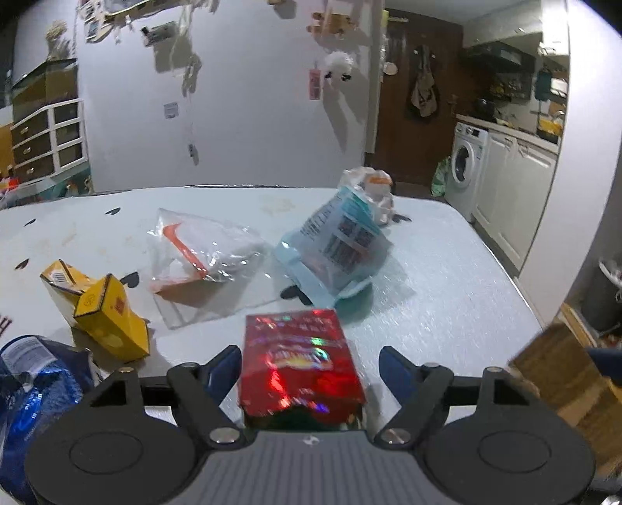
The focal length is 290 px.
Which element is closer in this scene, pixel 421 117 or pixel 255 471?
pixel 255 471

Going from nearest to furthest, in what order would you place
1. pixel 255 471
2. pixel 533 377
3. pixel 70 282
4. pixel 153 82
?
pixel 255 471 < pixel 533 377 < pixel 70 282 < pixel 153 82

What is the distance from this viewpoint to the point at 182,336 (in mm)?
186

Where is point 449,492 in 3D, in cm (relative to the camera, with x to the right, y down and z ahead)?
(2.5, 3.7, 3.7)

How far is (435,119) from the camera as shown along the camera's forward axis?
245.5 centimetres

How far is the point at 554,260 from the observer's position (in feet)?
3.603

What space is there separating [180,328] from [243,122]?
864mm

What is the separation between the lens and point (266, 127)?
0.841 meters

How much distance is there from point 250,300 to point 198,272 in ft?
0.152

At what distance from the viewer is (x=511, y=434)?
4.8 cm

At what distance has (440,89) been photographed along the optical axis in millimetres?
2257

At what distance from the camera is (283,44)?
65.9 cm

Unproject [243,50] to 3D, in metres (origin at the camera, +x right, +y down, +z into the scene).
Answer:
(-0.213, -0.740, 0.677)

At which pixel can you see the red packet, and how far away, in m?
(299, 369), 0.120 m

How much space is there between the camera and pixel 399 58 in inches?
83.51

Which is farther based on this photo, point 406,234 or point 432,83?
point 432,83

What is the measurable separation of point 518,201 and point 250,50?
1.733 metres

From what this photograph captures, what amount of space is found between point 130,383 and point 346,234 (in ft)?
0.558
